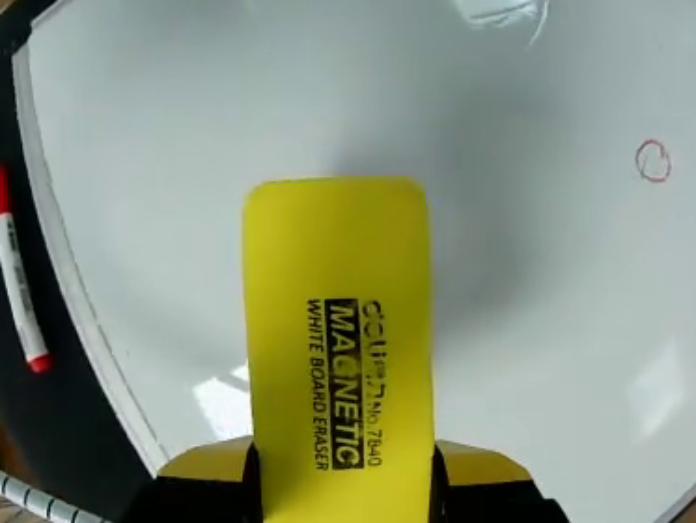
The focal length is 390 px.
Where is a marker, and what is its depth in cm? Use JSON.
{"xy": [40, 359], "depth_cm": 18.6}
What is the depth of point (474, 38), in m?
0.188
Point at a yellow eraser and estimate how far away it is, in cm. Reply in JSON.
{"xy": [338, 247], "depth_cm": 9.1}
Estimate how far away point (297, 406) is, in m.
0.088
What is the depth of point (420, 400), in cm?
8.9
